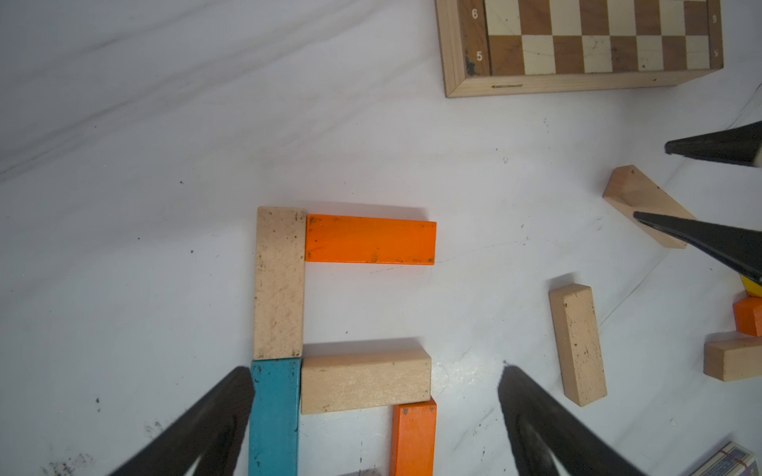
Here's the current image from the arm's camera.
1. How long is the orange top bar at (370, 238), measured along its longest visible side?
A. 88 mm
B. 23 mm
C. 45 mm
A. 88 mm
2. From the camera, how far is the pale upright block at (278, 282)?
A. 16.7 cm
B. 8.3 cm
A. 16.7 cm
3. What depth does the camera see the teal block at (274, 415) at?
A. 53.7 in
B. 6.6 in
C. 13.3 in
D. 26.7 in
B. 6.6 in
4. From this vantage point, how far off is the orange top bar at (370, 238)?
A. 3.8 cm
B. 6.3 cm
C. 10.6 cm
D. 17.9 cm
D. 17.9 cm
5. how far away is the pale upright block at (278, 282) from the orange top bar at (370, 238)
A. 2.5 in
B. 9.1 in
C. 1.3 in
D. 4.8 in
A. 2.5 in
